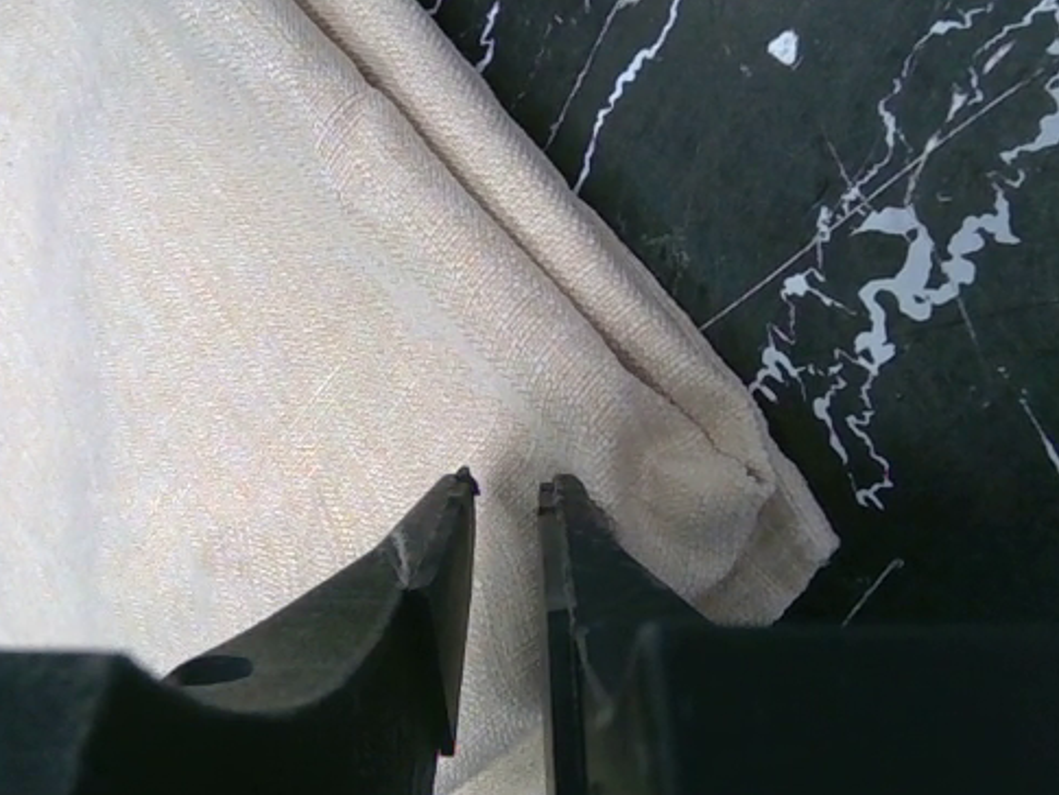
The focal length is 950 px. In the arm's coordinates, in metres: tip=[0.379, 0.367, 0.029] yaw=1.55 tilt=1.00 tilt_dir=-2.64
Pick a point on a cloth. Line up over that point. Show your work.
Cloth: pixel (256, 295)
Where the gripper would land: (517, 491)
Error right in the picture: about -0.066 m
Error up in the picture: about 0.033 m
Picture right, in the arm's axes = (cos(yaw), sin(yaw)) = (cos(1.55), sin(1.55)) = (0.021, 1.000)
Picture up, in the arm's axes = (-sin(yaw), cos(yaw)) = (-1.000, 0.021)
Move = error right * picture right + error up * picture up = -0.066 * (0.021, 1.000) + 0.033 * (-1.000, 0.021) = (-0.034, -0.065) m
New position = tip + move = (0.379, 0.367) + (-0.034, -0.065) = (0.345, 0.302) m
Length of the move = sqrt((-0.034)^2 + (-0.065)^2) = 0.073 m
Lined up already (within 0.02 m)? 0.073 >= 0.02, so no
